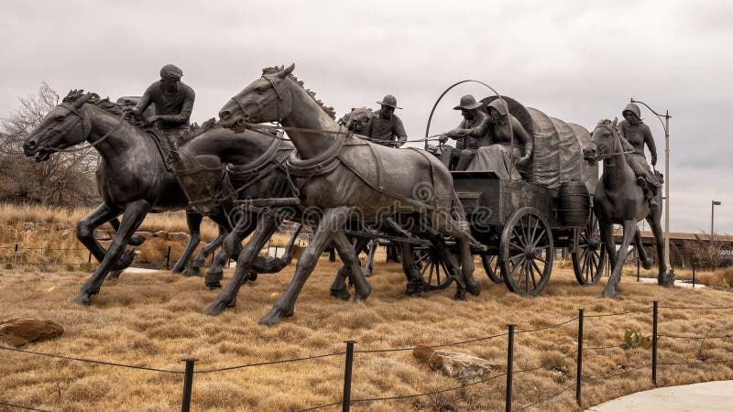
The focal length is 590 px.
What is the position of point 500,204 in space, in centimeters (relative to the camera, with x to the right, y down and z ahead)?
(193, -2, 847)

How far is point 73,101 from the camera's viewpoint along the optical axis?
7.12 metres

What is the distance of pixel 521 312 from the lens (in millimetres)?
7594

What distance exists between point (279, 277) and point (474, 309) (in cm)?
336

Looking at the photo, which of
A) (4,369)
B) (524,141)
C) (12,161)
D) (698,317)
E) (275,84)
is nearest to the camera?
(4,369)

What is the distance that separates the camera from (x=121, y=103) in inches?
313

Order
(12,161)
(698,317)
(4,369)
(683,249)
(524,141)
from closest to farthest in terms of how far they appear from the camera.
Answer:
(4,369) < (698,317) < (524,141) < (12,161) < (683,249)

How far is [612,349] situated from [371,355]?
3.17 m

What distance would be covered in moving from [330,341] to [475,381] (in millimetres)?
1376

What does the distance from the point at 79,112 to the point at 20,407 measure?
4.24m

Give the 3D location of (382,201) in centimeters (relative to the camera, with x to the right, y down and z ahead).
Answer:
(19, -5, 694)

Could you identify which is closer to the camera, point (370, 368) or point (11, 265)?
point (370, 368)

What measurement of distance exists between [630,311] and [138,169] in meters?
6.60

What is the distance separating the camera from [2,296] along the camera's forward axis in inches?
273

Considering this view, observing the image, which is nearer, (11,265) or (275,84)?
(275,84)

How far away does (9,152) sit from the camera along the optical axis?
24.4 meters

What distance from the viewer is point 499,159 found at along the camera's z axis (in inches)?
361

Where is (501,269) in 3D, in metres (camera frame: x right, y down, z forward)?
(1.95, 0.92, 8.52)

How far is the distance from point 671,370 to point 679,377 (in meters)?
0.17

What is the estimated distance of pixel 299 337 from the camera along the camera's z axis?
18.3 ft

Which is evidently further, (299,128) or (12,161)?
(12,161)

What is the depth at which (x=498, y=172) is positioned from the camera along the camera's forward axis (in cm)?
897

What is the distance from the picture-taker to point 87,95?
7.25 metres
